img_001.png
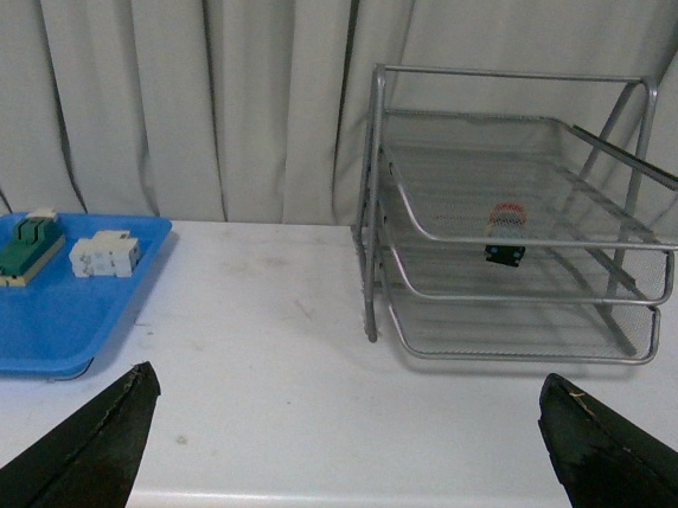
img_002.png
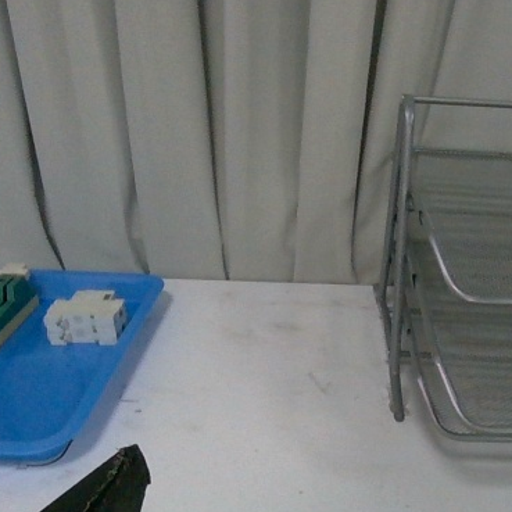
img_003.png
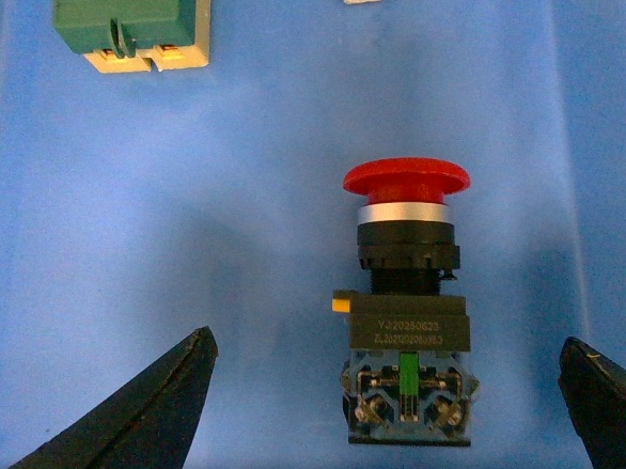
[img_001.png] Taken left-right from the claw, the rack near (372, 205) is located 7.4 cm right.
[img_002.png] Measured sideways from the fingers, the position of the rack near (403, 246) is 7.7 cm right.
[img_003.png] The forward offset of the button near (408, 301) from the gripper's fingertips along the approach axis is 1.0 cm.
